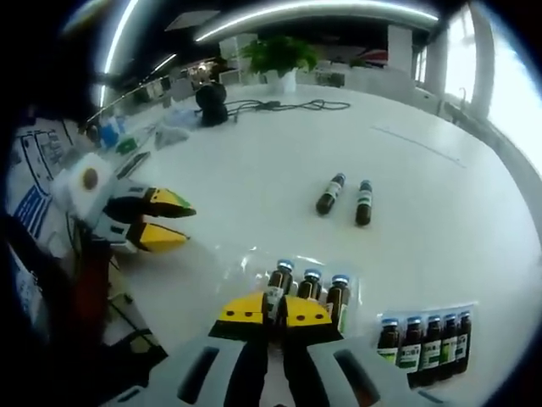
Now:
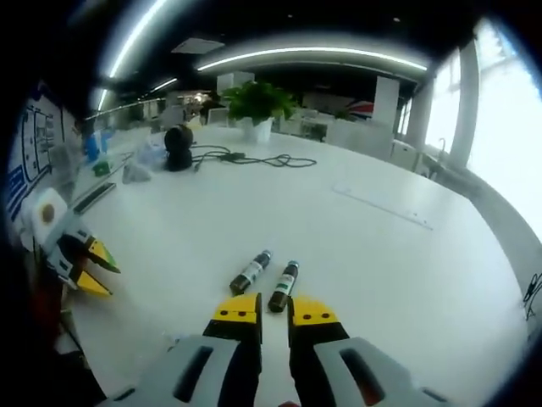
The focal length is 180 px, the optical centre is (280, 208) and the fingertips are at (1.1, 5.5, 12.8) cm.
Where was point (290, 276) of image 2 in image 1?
[367, 191]
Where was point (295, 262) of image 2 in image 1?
[367, 181]
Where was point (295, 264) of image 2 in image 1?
[368, 183]
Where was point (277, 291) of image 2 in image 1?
[361, 204]
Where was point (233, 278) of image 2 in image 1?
[318, 198]
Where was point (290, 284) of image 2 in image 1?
[370, 198]
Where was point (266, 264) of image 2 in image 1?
[342, 184]
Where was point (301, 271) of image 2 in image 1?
[372, 189]
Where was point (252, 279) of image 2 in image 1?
[336, 196]
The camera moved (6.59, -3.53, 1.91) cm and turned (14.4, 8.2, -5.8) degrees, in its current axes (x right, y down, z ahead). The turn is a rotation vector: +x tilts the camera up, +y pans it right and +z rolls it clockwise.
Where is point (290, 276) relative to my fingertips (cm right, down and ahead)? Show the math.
Match in image 1: (367, 191)
Lens distortion: too large to triangulate
Estimated depth ≈ 19.2 cm
Right of the camera ≈ 1.1 cm
Down from the camera ≈ 7.7 cm
Offset = (right, down, depth) − fingertips = (1.1, 7.7, 19.2) − (1.1, 5.5, 12.8) = (0.0, 2.2, 6.4) cm
Between the fingers? no
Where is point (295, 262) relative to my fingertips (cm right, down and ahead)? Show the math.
Match in image 1: (367, 181)
Lens distortion: too large to triangulate
Estimated depth ≈ 21.4 cm
Right of the camera ≈ 1.8 cm
Down from the camera ≈ 6.7 cm
Offset = (right, down, depth) − fingertips = (1.8, 6.7, 21.4) − (1.1, 5.5, 12.8) = (0.7, 1.2, 8.6) cm
Between the fingers? no
